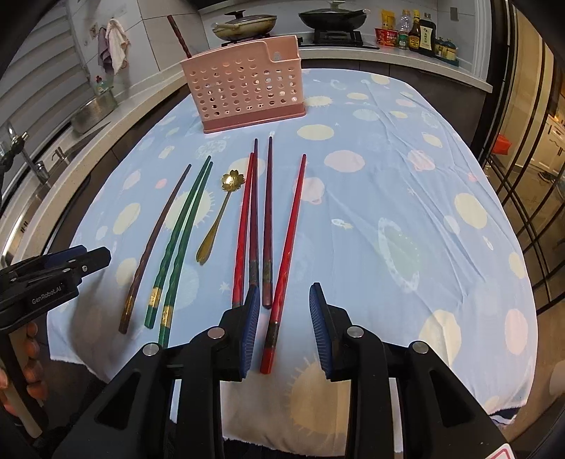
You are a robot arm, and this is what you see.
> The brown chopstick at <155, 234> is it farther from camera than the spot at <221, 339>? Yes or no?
Yes.
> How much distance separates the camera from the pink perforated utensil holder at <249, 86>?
0.279 m.
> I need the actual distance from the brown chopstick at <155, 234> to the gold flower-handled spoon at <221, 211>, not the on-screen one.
0.085 m.
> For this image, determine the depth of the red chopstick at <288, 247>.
0.190 m.
